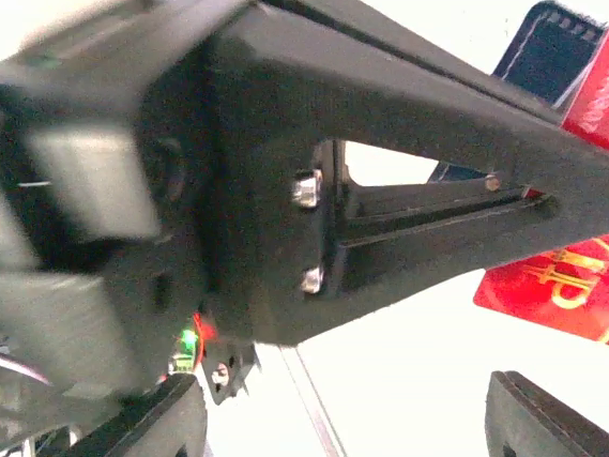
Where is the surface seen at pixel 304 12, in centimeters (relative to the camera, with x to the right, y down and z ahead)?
(0.0, -4.0, 8.6)

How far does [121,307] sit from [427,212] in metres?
0.069

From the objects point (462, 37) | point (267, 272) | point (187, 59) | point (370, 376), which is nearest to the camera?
point (187, 59)

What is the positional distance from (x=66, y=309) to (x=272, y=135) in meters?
0.038

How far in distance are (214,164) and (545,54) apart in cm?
8.4

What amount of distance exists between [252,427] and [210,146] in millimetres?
296

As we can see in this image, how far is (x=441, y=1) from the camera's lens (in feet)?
0.571

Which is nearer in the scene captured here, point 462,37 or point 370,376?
point 462,37

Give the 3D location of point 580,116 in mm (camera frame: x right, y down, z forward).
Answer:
(51, -21, 81)

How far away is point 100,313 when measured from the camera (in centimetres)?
6.7

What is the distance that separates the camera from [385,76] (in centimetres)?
7.2

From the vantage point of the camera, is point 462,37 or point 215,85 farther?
point 462,37

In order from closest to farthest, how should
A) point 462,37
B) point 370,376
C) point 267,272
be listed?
point 267,272 → point 462,37 → point 370,376

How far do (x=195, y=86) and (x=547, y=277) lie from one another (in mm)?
88

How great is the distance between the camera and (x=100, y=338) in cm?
7.1

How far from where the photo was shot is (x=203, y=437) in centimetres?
9.6

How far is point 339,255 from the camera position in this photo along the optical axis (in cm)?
10.3

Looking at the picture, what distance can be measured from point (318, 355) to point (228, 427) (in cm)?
15.2

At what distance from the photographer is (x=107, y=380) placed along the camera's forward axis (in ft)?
0.253

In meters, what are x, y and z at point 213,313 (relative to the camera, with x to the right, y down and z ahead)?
(-0.020, 0.018, 0.102)

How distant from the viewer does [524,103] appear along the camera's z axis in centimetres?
8.5

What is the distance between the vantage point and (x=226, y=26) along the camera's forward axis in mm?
69

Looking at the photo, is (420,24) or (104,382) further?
(420,24)
